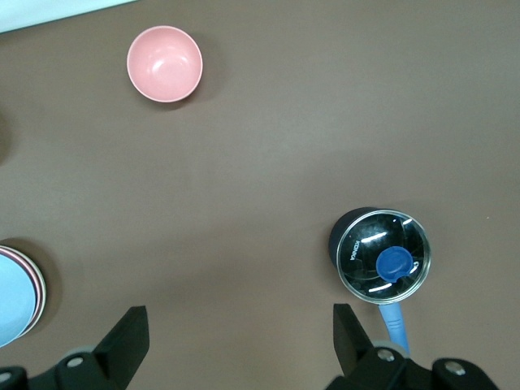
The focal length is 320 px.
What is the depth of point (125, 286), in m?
0.648
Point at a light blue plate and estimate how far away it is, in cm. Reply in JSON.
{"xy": [17, 288], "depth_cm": 60.3}
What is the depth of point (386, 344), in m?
0.623
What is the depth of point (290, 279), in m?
0.648
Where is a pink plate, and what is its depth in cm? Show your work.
Pixel: (165, 58)
Edge pixels: (164, 26), (164, 101)
Size in pixels = 101 − 26 = 75 px
Physical size ≈ 13.3 cm
Depth = focal length × physical size ÷ size in pixels = 320 × 13.3 ÷ 75 = 56.7 cm
